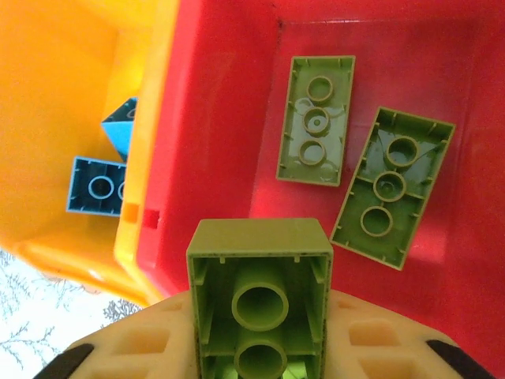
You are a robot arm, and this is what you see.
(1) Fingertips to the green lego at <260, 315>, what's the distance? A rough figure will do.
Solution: About 2 cm
